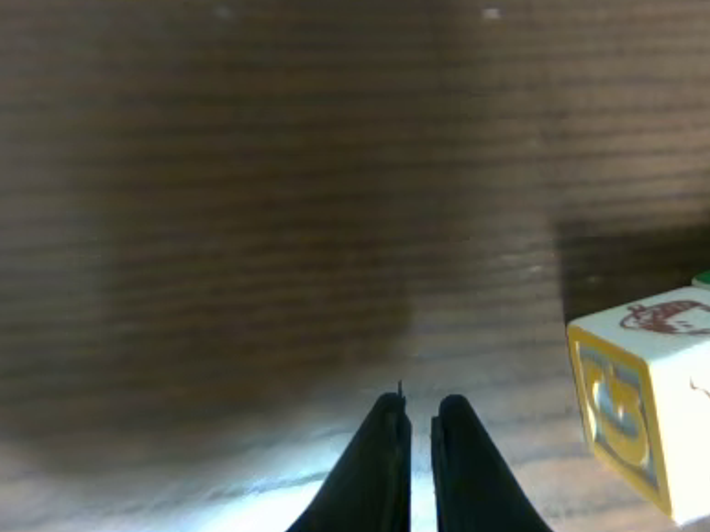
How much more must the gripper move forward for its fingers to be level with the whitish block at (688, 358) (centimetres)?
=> 0.8
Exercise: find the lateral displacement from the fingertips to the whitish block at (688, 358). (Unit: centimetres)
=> 4.5 to the right
